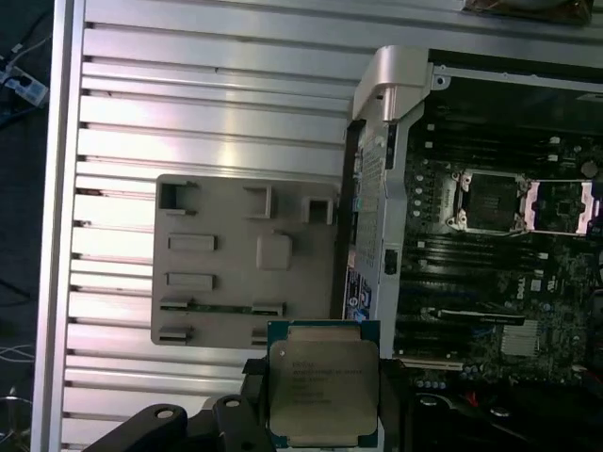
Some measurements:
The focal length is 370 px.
is the cpu at (x=322, y=381) behind the point at (x=163, y=77) depth-wise
A. Yes B. No
Answer:
B. No
Please give distance of the point at (x=88, y=220) from the cpu at (x=322, y=381).
A. 16 in B. 9 in
Answer:
A. 16 in
Tell me how far into the scene the socket at (x=490, y=201) sits, measured from the camera.
A. 11 in B. 7 in C. 27 in D. 17 in
Answer:
D. 17 in
Compute the depth of the grey tray at (x=236, y=265) in camera coordinates.
A. 33 in B. 18 in
Answer:
B. 18 in
What depth does the camera see the point at (x=559, y=271) at?
A. 29 in B. 18 in C. 11 in
Answer:
B. 18 in
From where this photo was taken, how far away is the point at (x=121, y=413)?
A. 18 in B. 34 in C. 10 in D. 5 in
Answer:
A. 18 in
Along the viewing direction, how far away is the point at (x=309, y=30)?
A. 18 in B. 10 in C. 51 in D. 30 in
Answer:
A. 18 in
